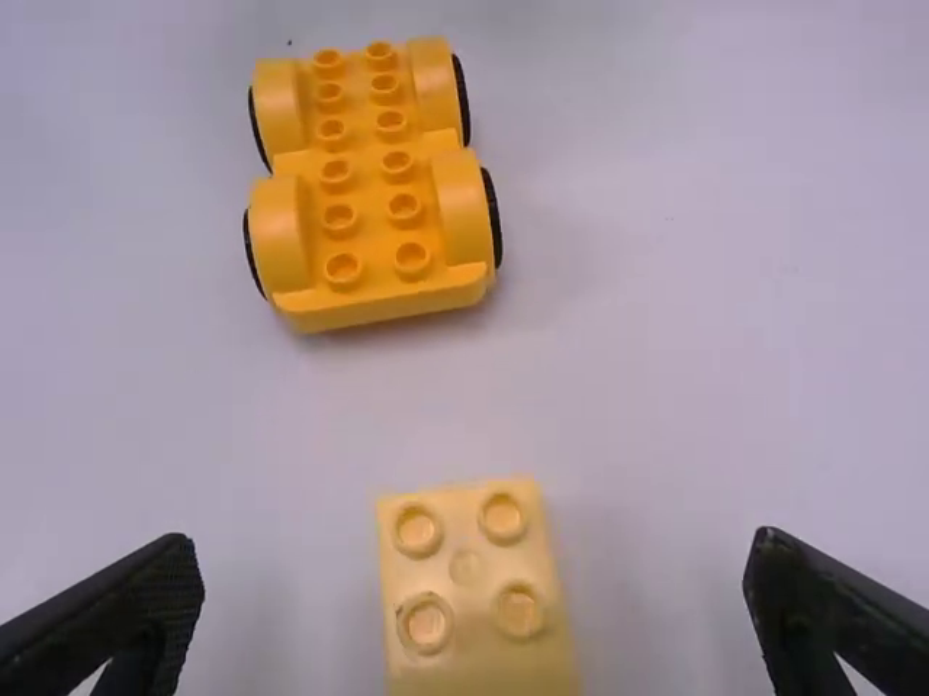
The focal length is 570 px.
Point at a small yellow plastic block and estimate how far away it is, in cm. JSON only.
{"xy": [475, 615], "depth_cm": 9.6}
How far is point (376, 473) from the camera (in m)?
0.130
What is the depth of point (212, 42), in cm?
21.3
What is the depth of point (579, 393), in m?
0.138
